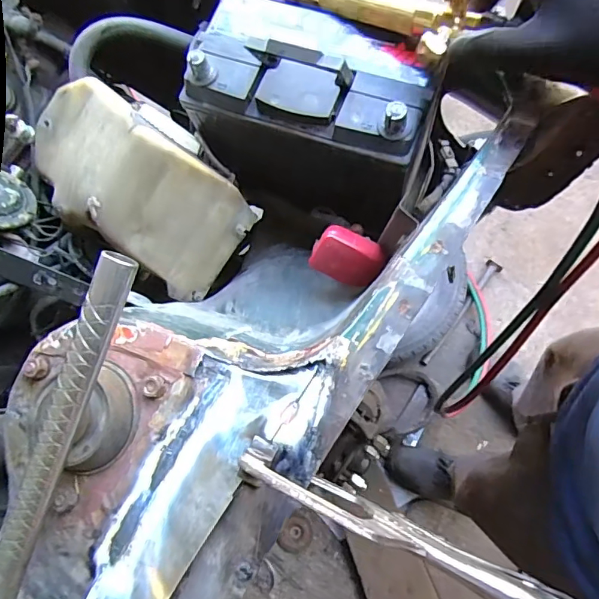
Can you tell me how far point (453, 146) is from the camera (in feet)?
1.850

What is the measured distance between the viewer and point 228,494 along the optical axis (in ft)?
1.011

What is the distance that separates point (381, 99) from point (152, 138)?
0.213m

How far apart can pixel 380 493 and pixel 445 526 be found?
189 mm

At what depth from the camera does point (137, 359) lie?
1.118ft

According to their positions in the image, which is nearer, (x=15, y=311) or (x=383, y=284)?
(x=383, y=284)

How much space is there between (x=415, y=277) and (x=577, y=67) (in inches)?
7.08

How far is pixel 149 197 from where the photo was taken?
0.462 metres

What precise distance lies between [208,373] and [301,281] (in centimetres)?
19.8

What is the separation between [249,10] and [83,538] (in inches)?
18.55

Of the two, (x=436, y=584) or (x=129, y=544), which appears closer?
(x=129, y=544)

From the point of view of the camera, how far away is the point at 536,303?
1.961ft

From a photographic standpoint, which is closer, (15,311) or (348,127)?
(348,127)

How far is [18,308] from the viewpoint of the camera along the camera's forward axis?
2.079 ft

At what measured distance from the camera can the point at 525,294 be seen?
1.409 m

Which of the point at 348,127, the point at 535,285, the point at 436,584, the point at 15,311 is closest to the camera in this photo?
the point at 348,127

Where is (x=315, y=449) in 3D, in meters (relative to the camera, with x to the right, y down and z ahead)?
(0.011, 0.098, 0.310)

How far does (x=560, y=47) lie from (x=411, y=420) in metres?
1.083

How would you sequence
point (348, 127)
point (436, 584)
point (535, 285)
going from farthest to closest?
1. point (535, 285)
2. point (436, 584)
3. point (348, 127)

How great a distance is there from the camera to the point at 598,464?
36.2cm

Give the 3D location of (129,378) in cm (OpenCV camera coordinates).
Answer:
(-12.2, 5.6, 33.8)

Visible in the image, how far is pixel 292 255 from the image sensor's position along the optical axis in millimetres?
539

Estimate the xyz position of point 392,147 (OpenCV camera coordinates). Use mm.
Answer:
(81, -132, 410)
